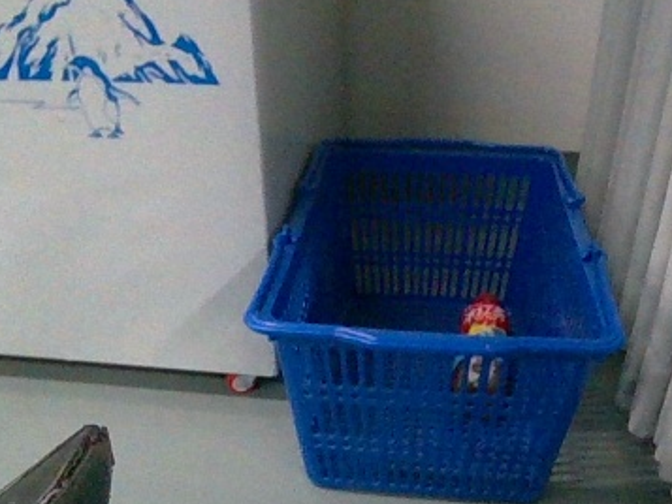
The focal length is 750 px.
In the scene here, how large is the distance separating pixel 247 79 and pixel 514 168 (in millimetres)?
422

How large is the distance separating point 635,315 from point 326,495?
0.425 meters

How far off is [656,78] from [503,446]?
453mm

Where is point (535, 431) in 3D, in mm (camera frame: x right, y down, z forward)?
(201, 181, 743)

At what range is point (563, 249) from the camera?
81.2 centimetres

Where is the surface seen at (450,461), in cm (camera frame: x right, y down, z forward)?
(12.2, 22.3, 78.5)

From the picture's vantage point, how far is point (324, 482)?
0.821 metres

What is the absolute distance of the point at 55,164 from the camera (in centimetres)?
79.9

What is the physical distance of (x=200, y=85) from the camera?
2.421 feet

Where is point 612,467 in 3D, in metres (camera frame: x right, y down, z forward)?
(0.318, 0.248, 0.843)

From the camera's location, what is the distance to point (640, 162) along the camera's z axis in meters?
0.907

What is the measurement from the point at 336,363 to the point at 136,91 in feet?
1.091

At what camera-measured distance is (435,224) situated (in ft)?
3.438

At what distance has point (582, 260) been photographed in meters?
0.746

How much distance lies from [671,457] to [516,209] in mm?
382

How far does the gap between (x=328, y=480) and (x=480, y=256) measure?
1.330 feet

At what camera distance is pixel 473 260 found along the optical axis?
1.065 m

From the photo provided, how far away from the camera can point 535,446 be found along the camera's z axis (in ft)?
2.474
